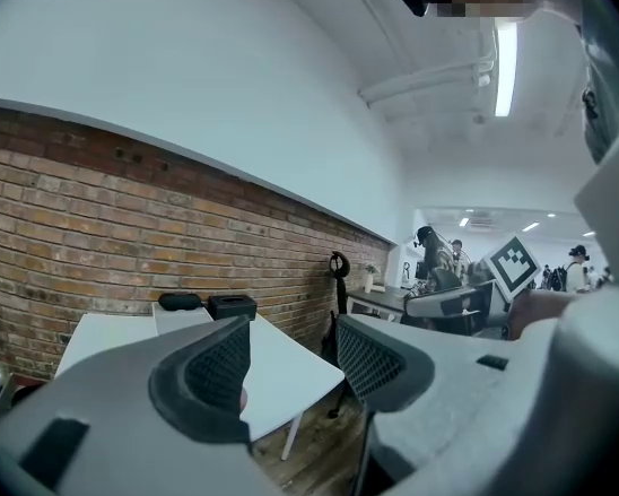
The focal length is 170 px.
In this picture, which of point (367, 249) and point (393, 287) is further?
point (393, 287)

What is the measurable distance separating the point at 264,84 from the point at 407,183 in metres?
2.904

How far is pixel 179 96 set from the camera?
36.5 cm

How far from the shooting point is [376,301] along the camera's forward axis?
155.5cm

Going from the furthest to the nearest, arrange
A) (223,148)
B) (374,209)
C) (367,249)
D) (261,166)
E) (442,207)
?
(442,207) > (367,249) > (374,209) > (261,166) > (223,148)

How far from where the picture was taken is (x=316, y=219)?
123.4 centimetres

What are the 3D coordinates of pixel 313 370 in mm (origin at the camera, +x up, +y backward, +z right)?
(-424, -531, 20)

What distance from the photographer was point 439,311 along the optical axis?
0.639 ft

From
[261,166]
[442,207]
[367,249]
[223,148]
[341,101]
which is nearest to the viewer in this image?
[223,148]

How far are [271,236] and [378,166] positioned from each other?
60.98 inches

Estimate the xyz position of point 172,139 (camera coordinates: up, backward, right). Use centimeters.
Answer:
(36.0, -39.8, -45.5)

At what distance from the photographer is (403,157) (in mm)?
2728

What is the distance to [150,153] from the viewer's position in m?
0.438

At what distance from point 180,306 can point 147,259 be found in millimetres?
231

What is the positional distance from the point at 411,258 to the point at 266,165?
14.452ft

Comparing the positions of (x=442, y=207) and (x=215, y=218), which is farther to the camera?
(x=442, y=207)

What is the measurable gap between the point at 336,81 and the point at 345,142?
22.19 inches

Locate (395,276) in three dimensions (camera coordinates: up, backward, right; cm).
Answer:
(-48.8, -275.3, 146.1)

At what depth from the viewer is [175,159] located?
518mm

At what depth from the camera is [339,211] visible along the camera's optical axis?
3.952 feet

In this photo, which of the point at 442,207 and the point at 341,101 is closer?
the point at 341,101

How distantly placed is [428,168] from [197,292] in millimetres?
3526

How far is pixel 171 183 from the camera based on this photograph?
20.68 inches
